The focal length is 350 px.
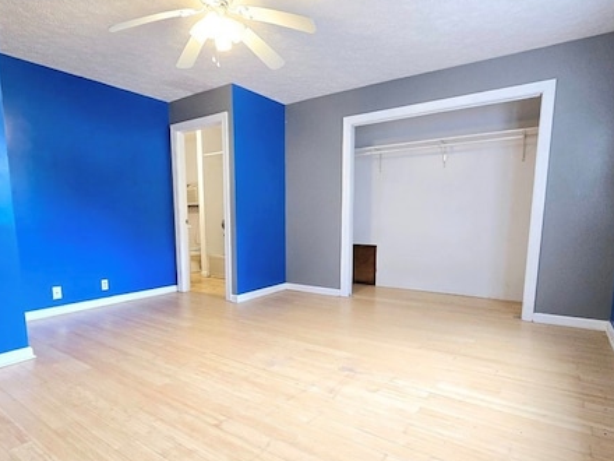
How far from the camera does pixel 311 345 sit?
2.78m

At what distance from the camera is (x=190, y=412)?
1.73 meters

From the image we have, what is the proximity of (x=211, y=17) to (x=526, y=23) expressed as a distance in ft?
7.78

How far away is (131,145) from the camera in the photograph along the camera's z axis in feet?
13.9

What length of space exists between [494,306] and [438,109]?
2.26 meters

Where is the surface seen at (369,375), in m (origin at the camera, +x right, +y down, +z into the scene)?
(0.40, 0.96, 2.26)

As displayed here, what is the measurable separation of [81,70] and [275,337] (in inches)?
130

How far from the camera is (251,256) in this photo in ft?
14.4

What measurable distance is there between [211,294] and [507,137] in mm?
4102

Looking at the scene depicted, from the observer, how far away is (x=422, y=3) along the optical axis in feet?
8.78

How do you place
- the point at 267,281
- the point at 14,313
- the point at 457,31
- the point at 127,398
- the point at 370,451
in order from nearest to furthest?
1. the point at 370,451
2. the point at 127,398
3. the point at 14,313
4. the point at 457,31
5. the point at 267,281

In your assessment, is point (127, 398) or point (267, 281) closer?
point (127, 398)

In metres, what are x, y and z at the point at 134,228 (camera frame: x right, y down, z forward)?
(-2.17, -0.01, 4.25)

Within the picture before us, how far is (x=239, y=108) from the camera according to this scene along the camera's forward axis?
13.8 feet

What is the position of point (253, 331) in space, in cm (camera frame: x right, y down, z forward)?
(-50, 94, 310)

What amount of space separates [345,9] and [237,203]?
221 centimetres

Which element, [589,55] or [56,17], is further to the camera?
[589,55]

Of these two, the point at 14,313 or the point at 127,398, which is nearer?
the point at 127,398

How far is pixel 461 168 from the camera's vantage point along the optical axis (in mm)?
4804

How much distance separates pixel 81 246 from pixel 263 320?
7.24ft

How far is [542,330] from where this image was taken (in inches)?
128

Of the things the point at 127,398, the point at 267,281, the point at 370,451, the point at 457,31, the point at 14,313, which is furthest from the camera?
the point at 267,281

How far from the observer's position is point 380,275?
5.36 meters
